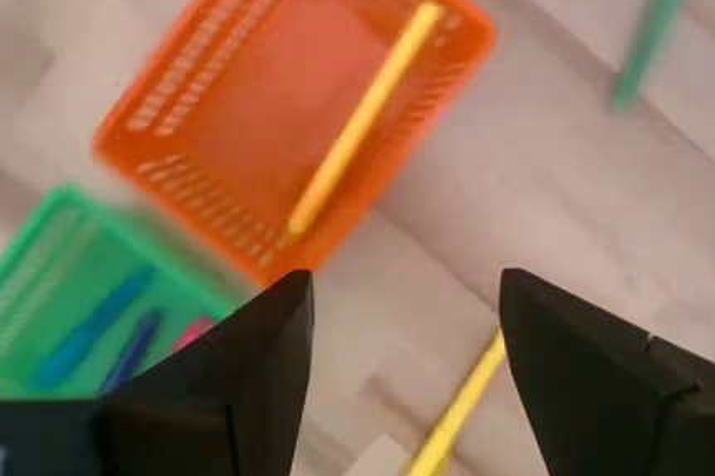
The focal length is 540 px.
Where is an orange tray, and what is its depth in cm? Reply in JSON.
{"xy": [301, 83], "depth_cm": 28.9}
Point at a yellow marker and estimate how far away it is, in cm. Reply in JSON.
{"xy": [450, 423], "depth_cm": 30.2}
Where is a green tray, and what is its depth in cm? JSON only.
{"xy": [45, 307], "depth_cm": 29.6}
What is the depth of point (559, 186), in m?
0.290
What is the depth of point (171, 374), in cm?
6.4
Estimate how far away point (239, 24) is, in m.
0.269
